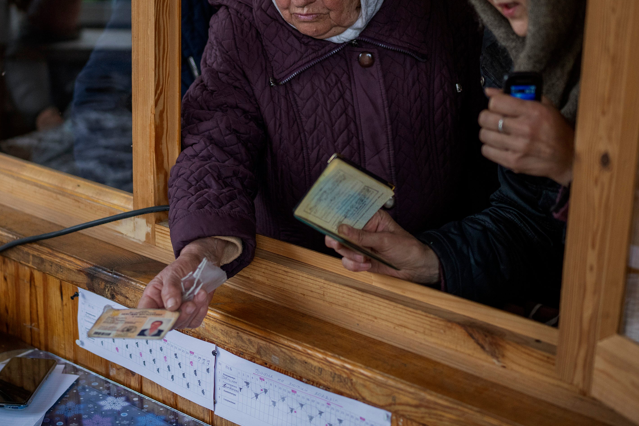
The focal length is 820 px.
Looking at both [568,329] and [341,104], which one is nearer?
[568,329]

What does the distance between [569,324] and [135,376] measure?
955 millimetres

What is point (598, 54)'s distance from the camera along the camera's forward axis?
102 centimetres

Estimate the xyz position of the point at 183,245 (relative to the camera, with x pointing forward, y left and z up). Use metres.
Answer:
(1.50, 0.25, -0.06)

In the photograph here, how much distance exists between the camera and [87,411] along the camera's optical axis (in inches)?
65.9

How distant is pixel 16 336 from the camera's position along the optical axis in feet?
6.48

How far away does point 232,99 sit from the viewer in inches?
64.3

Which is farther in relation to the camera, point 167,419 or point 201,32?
point 201,32

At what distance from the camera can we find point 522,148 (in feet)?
3.84

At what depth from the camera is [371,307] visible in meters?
1.48

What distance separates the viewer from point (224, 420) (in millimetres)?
1625

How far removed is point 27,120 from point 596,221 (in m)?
2.74

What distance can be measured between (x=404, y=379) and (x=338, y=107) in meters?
0.56

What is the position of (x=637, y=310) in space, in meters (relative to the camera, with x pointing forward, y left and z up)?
(1.12, -0.42, -0.13)

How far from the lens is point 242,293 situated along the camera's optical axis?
1.65 metres

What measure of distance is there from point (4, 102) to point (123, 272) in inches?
81.8

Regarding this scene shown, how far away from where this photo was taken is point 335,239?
1.40 m

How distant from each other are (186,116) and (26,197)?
62cm

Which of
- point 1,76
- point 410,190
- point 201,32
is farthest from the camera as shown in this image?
point 1,76

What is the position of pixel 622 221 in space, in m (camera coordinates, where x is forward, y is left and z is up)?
(1.07, -0.39, -0.01)

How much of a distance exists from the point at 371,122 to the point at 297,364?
0.49m

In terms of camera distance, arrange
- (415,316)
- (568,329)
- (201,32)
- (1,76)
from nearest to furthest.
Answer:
(568,329) → (415,316) → (201,32) → (1,76)

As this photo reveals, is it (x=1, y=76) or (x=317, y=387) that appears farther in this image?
(x=1, y=76)
